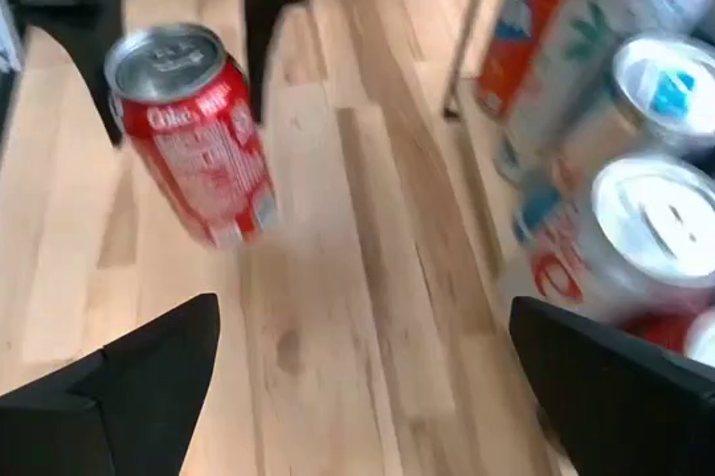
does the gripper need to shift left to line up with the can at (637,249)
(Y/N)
N

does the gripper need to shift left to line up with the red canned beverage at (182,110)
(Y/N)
Y

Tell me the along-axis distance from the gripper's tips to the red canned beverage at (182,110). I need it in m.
0.09 m

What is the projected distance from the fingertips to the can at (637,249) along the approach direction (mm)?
52 mm

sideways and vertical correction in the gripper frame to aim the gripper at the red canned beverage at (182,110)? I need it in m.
left 0.08 m / up 0.04 m

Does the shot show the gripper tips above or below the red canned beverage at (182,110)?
below

